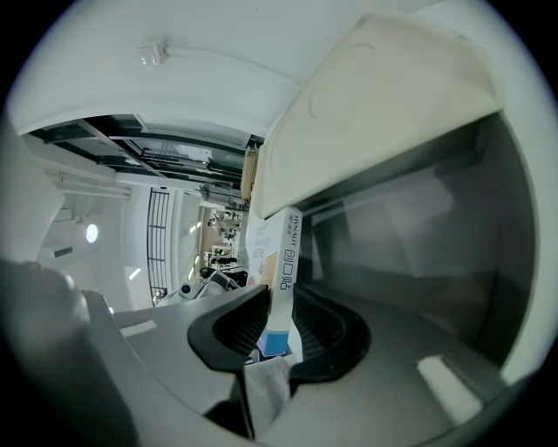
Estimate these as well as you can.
range to the spot at pixel x=296, y=297 (centimetres): 10
spatial distance the spot at pixel x=291, y=130 to the spot at pixel x=180, y=157 (centimetres): 235
the spot at pixel x=193, y=248 camera range (centimetres): 368
the spot at pixel x=189, y=169 camera distance (centimetres): 219
